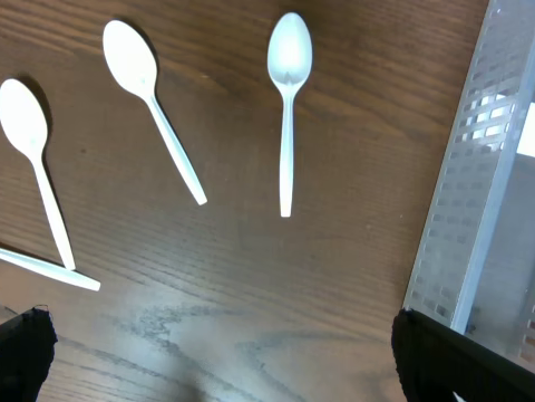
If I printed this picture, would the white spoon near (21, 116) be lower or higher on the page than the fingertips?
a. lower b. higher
b.
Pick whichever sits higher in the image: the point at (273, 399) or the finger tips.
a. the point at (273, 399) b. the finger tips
b.
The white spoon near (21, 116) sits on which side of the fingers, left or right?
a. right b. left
b.
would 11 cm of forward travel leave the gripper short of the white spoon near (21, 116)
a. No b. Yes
b.
